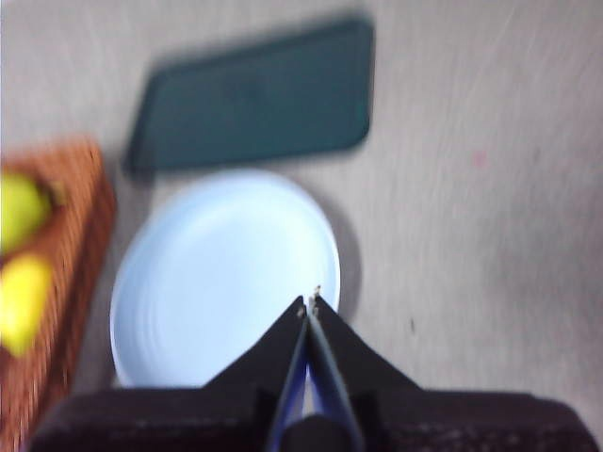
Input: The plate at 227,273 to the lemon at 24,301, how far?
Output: 0.178 metres.
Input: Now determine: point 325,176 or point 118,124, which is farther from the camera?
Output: Point 118,124.
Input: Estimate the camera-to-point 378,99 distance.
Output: 0.367 metres.
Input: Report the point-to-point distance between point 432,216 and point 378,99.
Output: 0.121 metres.
